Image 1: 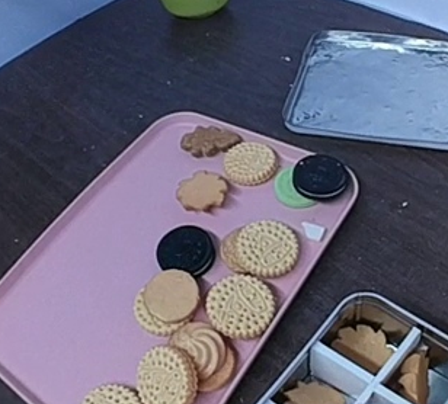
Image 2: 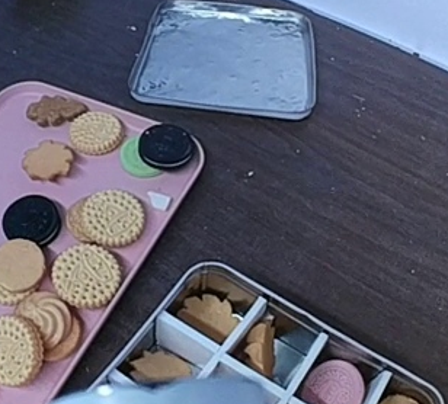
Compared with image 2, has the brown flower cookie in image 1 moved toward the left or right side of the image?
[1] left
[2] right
2
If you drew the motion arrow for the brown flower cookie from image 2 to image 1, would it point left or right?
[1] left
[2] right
2
